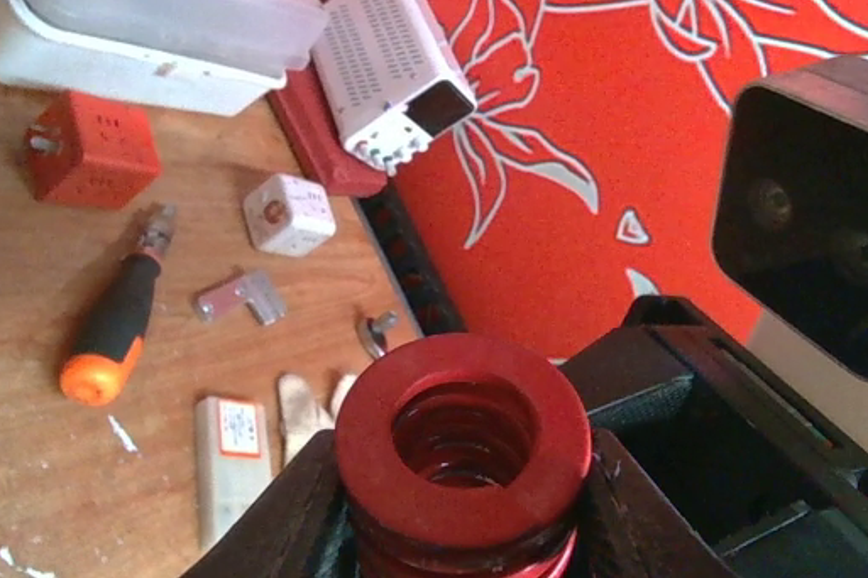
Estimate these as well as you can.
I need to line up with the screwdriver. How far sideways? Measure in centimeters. left by 21.4 cm
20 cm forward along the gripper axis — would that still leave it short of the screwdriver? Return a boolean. true
